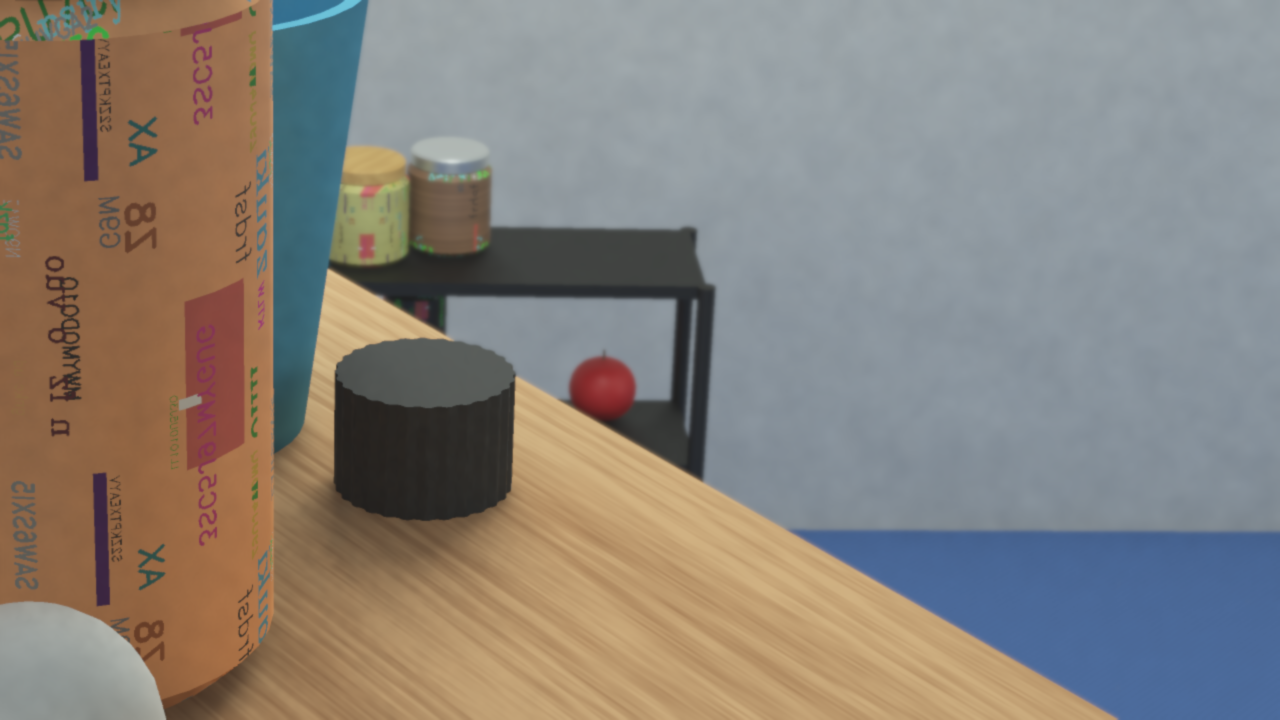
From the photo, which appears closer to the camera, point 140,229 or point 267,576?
point 140,229

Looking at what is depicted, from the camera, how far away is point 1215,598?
3.67m

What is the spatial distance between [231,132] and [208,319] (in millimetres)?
31

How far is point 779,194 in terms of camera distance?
361.1 cm

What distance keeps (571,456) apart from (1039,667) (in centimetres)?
295.1

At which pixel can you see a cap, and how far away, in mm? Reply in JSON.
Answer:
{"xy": [423, 428], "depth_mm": 548}

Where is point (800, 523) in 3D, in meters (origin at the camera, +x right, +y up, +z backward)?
(0.222, -0.226, -3.801)

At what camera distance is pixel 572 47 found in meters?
3.51

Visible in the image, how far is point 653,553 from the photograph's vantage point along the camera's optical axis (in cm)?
54.8

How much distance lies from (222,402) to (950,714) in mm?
142

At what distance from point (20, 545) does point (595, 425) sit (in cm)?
17.8

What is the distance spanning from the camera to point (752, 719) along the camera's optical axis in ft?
1.60

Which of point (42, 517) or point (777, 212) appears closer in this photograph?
point (42, 517)

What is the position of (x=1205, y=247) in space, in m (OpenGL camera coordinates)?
(0.761, 0.151, -3.697)

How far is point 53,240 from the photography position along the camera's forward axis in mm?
434

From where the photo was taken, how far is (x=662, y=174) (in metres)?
3.59

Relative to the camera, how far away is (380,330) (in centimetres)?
64.9

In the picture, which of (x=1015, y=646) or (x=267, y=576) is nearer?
(x=267, y=576)
